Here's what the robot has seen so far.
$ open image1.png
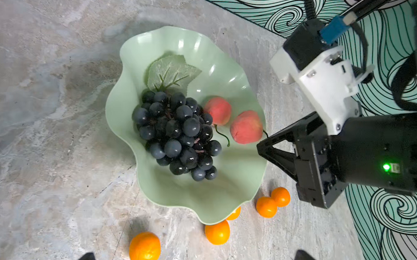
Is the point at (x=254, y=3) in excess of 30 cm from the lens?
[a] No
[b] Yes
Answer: [b]
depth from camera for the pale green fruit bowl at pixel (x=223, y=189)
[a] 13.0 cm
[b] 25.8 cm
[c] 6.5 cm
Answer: [b]
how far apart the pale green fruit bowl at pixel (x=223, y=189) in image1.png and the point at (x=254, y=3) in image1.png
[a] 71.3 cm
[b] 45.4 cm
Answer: [b]
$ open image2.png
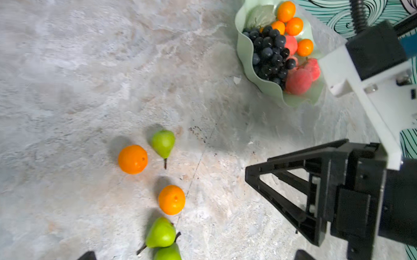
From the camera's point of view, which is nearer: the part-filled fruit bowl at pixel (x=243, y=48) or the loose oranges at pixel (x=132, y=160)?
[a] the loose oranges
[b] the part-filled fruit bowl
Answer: [a]
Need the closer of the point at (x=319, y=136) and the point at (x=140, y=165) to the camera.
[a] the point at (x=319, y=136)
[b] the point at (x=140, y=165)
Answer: [b]
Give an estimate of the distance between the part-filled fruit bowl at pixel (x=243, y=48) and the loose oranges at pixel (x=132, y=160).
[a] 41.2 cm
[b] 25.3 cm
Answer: [b]
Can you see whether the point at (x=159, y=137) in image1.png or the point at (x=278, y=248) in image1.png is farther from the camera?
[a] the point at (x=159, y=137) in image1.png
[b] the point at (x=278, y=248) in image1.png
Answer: [b]
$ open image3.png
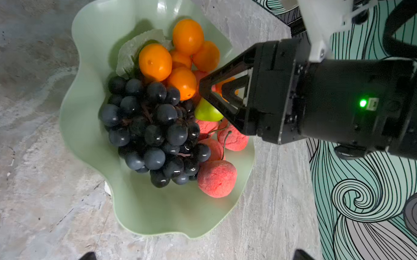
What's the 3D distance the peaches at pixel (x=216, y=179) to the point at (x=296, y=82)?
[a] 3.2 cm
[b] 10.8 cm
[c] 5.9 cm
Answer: [b]
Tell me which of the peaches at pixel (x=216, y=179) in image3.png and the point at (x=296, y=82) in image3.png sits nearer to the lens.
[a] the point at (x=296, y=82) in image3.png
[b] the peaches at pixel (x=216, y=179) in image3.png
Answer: [a]
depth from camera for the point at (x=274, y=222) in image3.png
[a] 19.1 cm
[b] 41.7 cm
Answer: [b]
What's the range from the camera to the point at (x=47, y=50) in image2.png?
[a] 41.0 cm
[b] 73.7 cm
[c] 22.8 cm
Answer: [c]
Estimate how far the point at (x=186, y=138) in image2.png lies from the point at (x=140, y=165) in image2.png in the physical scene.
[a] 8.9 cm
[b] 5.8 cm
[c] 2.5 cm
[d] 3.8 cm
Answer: [a]
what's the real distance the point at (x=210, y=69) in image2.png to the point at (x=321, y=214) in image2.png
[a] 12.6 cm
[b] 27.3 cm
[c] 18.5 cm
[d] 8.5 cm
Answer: [b]
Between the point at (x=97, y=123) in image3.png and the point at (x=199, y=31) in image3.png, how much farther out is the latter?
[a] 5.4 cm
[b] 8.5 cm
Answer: [a]
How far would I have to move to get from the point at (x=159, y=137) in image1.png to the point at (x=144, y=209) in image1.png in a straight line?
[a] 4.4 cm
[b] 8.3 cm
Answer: [b]
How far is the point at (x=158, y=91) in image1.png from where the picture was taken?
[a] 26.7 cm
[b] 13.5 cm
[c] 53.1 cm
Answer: [a]
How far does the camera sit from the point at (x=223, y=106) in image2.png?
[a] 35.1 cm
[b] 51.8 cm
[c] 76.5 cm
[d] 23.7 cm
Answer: [a]
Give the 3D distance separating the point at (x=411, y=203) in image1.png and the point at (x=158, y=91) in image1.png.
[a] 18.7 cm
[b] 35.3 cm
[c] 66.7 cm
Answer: [c]
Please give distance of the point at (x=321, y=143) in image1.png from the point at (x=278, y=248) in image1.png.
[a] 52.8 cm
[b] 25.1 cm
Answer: [b]
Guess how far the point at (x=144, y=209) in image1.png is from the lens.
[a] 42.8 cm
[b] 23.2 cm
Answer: [b]
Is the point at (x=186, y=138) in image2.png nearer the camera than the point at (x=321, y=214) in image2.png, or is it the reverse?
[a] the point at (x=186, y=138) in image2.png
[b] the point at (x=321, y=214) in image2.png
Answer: [b]
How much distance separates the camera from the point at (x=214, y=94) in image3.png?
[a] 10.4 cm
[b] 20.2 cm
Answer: [b]
